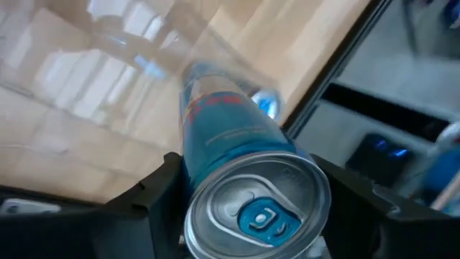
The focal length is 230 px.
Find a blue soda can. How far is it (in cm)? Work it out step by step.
Location: (259, 191)
Opposite edges: (184, 162), (311, 159)
Span in the image = √((311 − 184)² + (162 − 159)²) = 127 px
Physical span ≈ 4.5 cm
Depth = focal length × physical span ÷ span in the image = 230 × 4.5 ÷ 127 = 8.1 cm
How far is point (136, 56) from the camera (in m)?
0.27
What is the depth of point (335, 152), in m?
2.25
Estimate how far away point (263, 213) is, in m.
0.08
